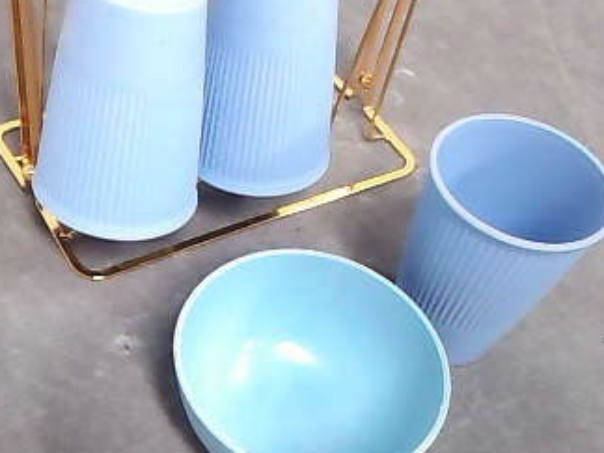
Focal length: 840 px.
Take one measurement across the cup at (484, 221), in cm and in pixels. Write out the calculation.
Real size ≈ 7.5 cm
Edges: (430, 167), (550, 287)
Size in the image = √((550 - 430)² + (287 - 167)²) = 170 px
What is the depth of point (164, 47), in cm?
34.9
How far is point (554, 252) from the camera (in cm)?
35.4
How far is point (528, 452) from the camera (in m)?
0.417
